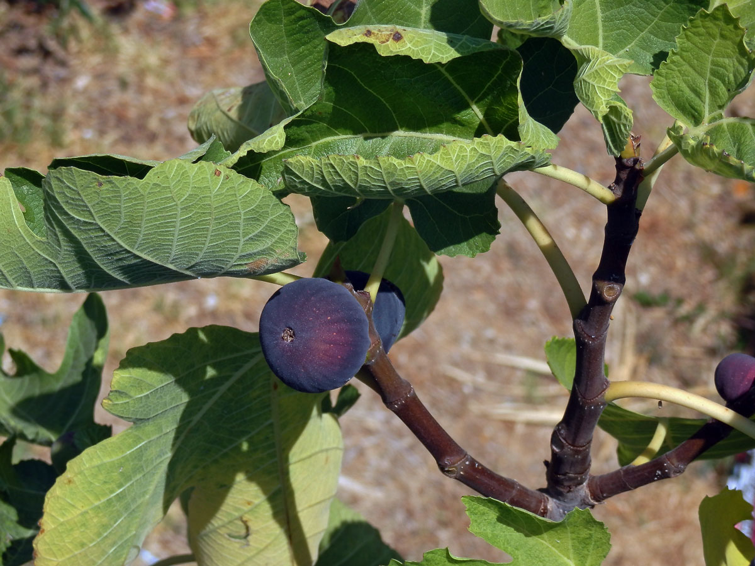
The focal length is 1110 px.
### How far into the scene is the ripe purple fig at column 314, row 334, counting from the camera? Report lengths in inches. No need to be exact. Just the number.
17

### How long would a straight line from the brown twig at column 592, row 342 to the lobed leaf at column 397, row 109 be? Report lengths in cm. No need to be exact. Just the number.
12

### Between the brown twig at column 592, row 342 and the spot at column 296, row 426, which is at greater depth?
spot at column 296, row 426

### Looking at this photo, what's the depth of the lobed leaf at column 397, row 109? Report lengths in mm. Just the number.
440

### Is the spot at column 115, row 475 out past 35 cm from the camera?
yes

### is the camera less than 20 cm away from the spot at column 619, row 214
no

